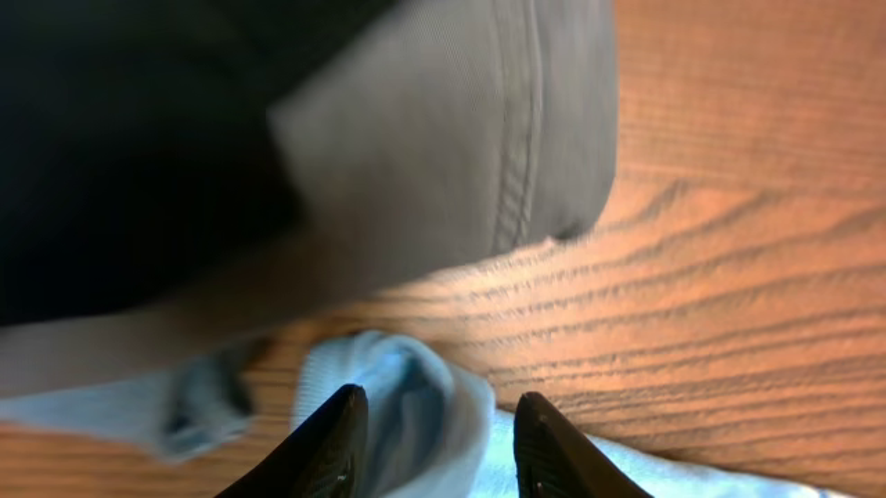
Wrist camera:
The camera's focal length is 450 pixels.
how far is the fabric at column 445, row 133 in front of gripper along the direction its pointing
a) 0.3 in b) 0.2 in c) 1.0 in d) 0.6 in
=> c
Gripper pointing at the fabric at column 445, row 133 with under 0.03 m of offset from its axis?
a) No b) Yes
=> a
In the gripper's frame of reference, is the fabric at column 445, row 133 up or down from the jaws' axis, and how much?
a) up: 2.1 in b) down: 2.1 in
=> a
